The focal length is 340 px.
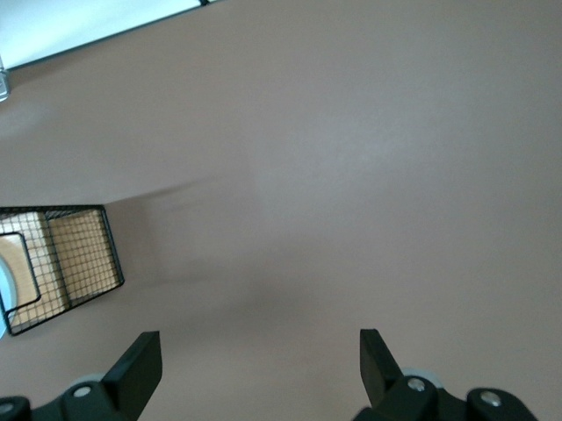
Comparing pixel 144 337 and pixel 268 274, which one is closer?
pixel 144 337

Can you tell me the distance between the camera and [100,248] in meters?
0.608

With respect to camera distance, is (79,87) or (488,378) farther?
(79,87)

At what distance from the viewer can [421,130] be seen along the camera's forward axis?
1.919 ft

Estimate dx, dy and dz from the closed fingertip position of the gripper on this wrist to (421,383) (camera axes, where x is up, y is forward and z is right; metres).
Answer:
(0.007, -0.061, 0.053)

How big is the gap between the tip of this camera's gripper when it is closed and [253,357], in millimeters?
517

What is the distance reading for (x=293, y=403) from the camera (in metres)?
0.630

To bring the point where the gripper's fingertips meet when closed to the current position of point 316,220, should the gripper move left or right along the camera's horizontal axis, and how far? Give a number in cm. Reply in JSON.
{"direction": "right", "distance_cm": 7.0}

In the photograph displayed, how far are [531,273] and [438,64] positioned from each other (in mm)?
394

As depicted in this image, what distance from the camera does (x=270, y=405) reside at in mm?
635

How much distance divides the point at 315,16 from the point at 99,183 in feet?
1.643

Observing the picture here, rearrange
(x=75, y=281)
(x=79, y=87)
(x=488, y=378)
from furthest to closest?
(x=79, y=87) → (x=488, y=378) → (x=75, y=281)

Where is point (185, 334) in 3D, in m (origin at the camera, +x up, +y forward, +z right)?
(-0.233, 0.643, -0.185)

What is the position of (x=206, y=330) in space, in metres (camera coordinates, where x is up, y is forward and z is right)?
(-0.223, 0.639, -0.144)

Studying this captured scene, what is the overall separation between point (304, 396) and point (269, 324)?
0.493ft

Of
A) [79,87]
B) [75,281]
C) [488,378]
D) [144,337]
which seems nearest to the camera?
[144,337]

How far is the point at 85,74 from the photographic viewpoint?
0.634 meters

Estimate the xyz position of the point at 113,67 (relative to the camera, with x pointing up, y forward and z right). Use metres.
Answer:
(0.270, 0.628, -0.316)

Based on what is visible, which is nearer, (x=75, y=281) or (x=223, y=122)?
(x=75, y=281)

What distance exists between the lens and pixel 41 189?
25.73 inches

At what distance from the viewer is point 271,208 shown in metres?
0.615

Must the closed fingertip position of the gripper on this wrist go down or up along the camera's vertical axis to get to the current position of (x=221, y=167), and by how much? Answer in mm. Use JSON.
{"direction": "up", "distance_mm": 142}

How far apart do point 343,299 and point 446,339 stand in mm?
195

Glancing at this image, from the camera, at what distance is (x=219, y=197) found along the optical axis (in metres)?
0.623

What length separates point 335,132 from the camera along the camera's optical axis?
1.962 feet

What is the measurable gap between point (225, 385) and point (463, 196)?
1.819ft

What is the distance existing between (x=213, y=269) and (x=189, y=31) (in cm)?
43.8
